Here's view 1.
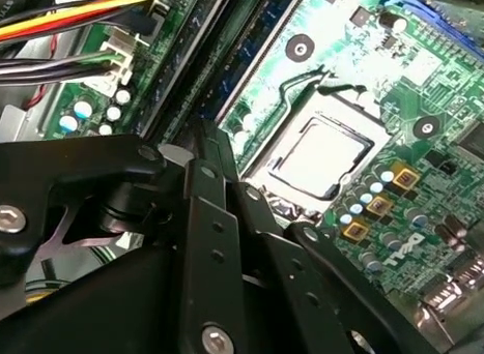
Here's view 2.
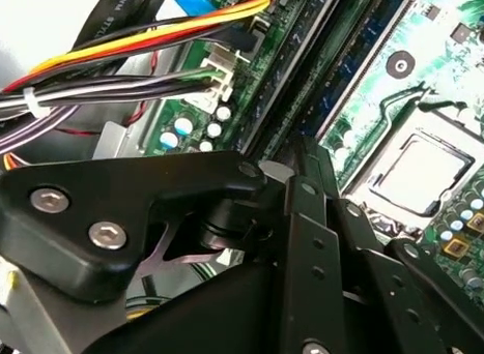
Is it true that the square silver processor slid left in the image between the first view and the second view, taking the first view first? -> No.
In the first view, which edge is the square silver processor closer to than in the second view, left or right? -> Left.
